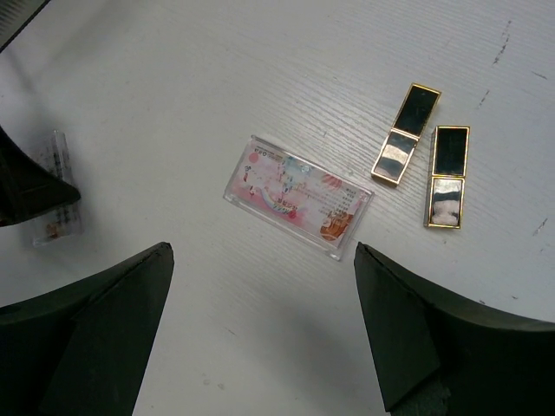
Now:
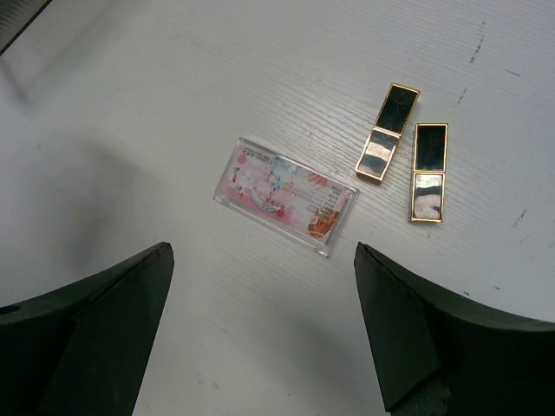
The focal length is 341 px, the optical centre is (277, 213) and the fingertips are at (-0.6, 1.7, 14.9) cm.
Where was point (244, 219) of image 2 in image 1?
[255, 219]
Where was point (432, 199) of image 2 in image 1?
[450, 205]
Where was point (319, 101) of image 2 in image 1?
[335, 100]
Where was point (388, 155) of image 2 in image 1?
[406, 158]
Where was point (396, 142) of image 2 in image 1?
[415, 145]
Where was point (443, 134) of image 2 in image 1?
[464, 138]
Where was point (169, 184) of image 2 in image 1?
[177, 181]
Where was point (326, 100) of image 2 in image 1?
[342, 99]
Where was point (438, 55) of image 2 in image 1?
[460, 54]
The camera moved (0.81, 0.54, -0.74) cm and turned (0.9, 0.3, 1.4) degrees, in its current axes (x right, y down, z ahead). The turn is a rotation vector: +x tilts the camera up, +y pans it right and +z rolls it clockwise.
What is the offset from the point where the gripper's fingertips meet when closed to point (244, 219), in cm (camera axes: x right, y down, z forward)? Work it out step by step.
Same point in image 1: (255, 219)
Lens distortion: small
Without the rotation = (255, 219) rotated by (-0.9, -0.3, -1.4) degrees = (253, 225)
Parallax in x = 253 − 244 = 9 px, too small to triangulate
Depth by eye ≈ 31.4 cm
Right of the camera = (x − centre x) × depth / focal length = (244 − 277) × 31.4 / 341 = -3.0 cm
Down from the camera = (y − centre y) × depth / focal length = (219 − 213) × 31.4 / 341 = 0.6 cm
From the fingertips = (right, down, depth) − fingertips = (-3.0, 0.6, 31.4) − (-0.6, 1.7, 14.9) = (-2.4, -1.1, 16.5) cm
If I closed now, would that point be between the fingertips? no
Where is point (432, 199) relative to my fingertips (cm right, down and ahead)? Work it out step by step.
Same point in image 1: (450, 205)
Lens distortion: small
Without the rotation = (450, 205) rotated by (-0.9, -0.3, -1.4) degrees = (448, 206)
Parallax in x = 448 − 432 = 16 px
Pixels from centre = 448 − 277 = 171 px
Depth = (focal length × move right − pixels from centre × move ahead) / parallax = (341 × 0.81 − 171 × (-0.74)) / 16 = (276.21 − (-126.54)) / 16 = 402.75 / 16 = 25.2 cm
Right of the camera = (x − centre x) × depth / focal length = (432 − 277) × 25.2 / 341 = 11.5 cm
Down from the camera = (y − centre y) × depth / focal length = (199 − 213) × 25.2 / 341 = -1.0 cm
From the fingertips = (right, down, depth) − fingertips = (11.5, -1.0, 25.2) − (-0.6, 1.7, 14.9) = (12.1, -2.7, 10.3) cm
If I closed now, would that point be between the fingertips? no
